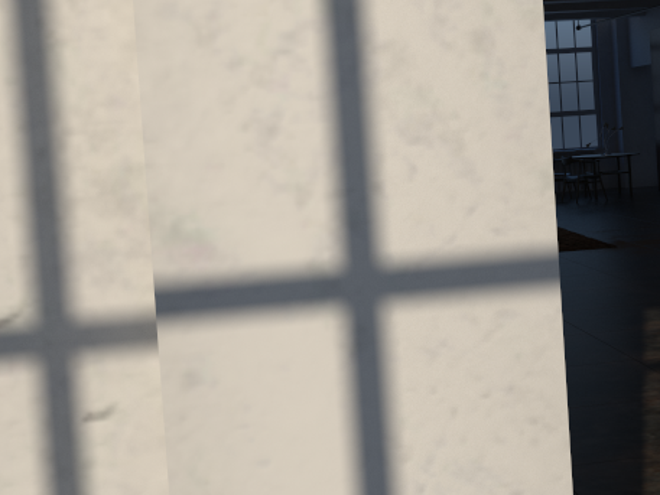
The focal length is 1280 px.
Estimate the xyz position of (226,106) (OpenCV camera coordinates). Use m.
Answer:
(-0.10, -0.14, 1.26)

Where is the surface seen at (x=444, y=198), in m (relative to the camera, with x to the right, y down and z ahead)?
(0.11, -0.05, 1.28)

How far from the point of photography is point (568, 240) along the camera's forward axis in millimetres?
15724

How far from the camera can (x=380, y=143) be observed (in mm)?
1273

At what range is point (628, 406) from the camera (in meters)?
6.73

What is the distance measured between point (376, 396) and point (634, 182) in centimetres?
2562

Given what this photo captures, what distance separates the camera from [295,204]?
1.27 meters

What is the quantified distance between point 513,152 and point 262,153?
0.25 metres

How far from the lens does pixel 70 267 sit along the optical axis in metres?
1.40

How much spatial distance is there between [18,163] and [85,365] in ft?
0.74

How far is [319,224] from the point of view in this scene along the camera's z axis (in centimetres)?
127

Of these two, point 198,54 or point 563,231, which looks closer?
point 198,54

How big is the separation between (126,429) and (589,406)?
5.67 meters

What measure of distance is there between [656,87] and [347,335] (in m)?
24.0

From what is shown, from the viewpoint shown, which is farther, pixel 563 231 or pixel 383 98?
pixel 563 231

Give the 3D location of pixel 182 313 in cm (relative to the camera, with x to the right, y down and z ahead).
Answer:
(-14, 6, 127)

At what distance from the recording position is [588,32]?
26261 mm

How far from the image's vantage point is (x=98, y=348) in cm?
141

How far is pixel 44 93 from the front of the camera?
1378 millimetres

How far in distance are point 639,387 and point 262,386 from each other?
618 centimetres
